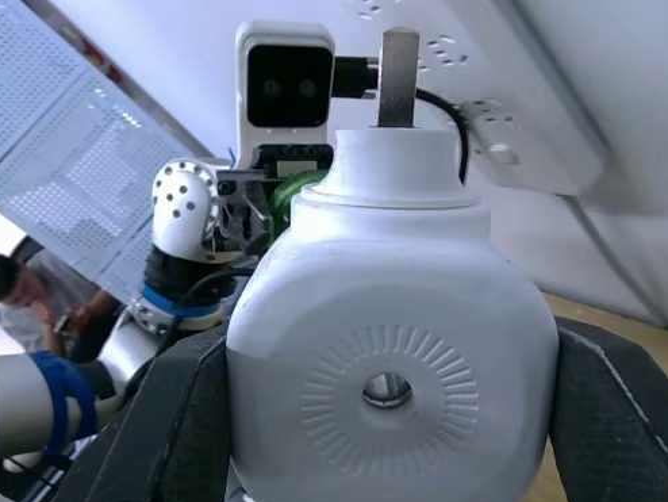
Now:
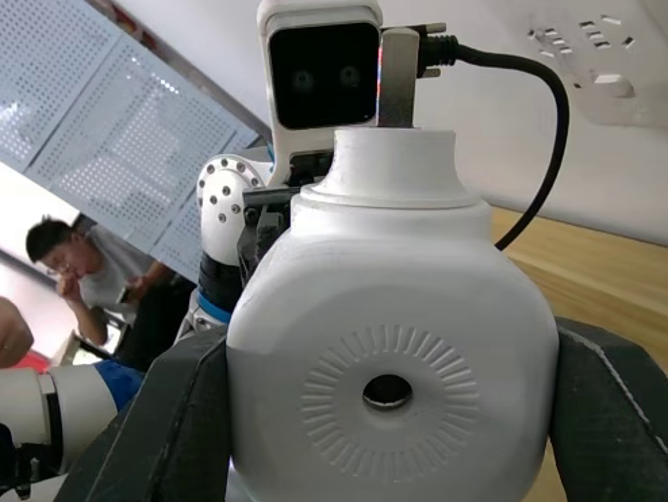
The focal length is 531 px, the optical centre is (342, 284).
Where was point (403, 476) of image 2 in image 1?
moved
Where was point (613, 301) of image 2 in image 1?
hidden
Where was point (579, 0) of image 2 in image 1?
[471, 84]
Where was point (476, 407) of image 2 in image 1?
moved
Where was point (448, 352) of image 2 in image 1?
moved
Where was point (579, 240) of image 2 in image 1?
hidden
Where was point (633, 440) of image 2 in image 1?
on the gripper
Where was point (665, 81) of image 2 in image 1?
[538, 153]
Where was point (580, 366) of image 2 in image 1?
on the gripper
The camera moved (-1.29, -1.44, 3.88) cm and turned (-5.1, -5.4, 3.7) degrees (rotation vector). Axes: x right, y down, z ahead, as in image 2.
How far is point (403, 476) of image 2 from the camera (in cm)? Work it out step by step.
Match in image 1: it moved, so can't triangulate
Depth by eye: about 9.4 cm
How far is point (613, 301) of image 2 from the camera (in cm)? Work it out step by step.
Match in image 1: hidden, so can't triangulate
Depth by eye: about 43.9 cm
